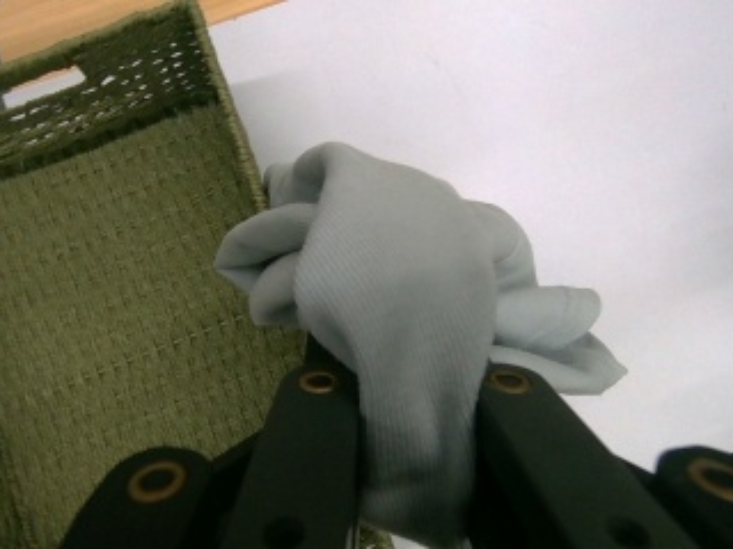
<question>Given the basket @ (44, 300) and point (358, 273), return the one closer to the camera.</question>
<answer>Closer: point (358, 273)</answer>
